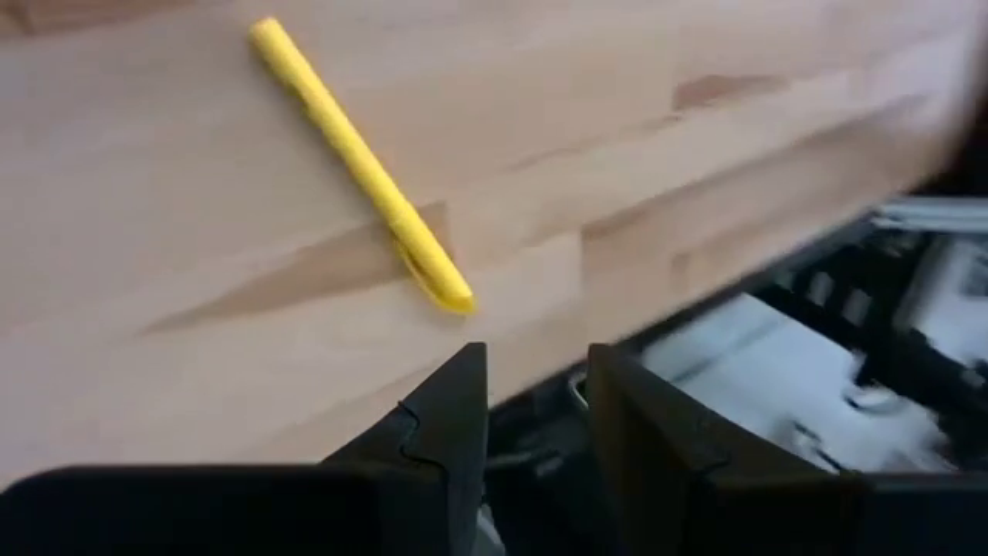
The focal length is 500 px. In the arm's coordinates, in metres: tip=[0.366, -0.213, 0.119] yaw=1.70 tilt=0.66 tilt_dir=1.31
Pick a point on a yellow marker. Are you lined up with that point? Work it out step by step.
Yellow marker: at (358, 159)
Where the gripper would land if lowered straight down: (344, 194)
Offset right in the picture ≈ 0.005 m
Offset up in the picture ≈ 0.014 m
Picture right, in the arm's axes = (cos(yaw), sin(yaw)) = (cos(1.70), sin(1.70)) = (-0.129, 0.992)
Picture up, in the arm's axes = (-sin(yaw), cos(yaw)) = (-0.992, -0.129)
Move = offset right × picture right + offset up × picture up = 0.005 × (-0.129, 0.992) + 0.014 × (-0.992, -0.129) = (-0.015, 0.003) m
New position = tip + move = (0.366, -0.213) + (-0.015, 0.003) = (0.351, -0.210) m
Distance to move = √((-0.015)² + 0.003²) = 0.015 m
Lined up (within 0.02 m)? 0.015 < 0.02, so yes
